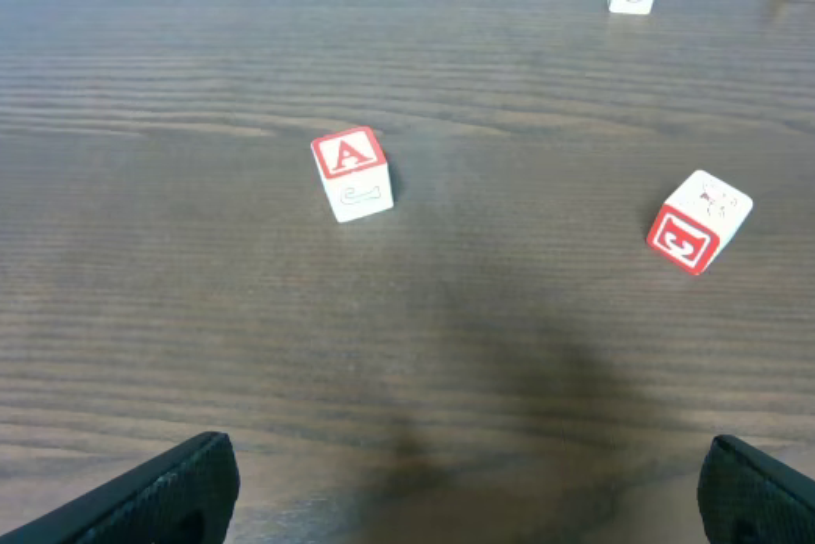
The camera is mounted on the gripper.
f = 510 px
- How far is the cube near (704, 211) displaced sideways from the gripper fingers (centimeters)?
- Right by 10.6 centimeters
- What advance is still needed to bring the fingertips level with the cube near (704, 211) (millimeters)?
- About 141 millimeters
